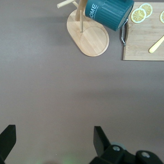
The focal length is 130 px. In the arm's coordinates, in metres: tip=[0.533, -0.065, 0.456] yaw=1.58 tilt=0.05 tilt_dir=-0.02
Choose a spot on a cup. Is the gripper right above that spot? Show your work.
Cup: at (108, 12)
Where the gripper would land: (61, 82)
Offset right in the image ≈ 0.124 m
Offset up in the image ≈ 0.209 m
Image right, in the arm's axes = (cos(yaw), sin(yaw)) = (cos(1.58), sin(1.58)) = (-0.009, 1.000)
Image up, in the arm's axes = (-sin(yaw), cos(yaw)) = (-1.000, -0.009)
Move = offset right * image right + offset up * image up = 0.124 * (-0.009, 1.000) + 0.209 * (-1.000, -0.009) = (-0.210, 0.122) m
Target = tip + move = (0.533, -0.065) + (-0.210, 0.122) = (0.323, 0.057) m
Distance to move = sqrt((-0.210)^2 + 0.122^2) = 0.243 m
Lined up (within 0.02 m)? 0.243 >= 0.02, so no
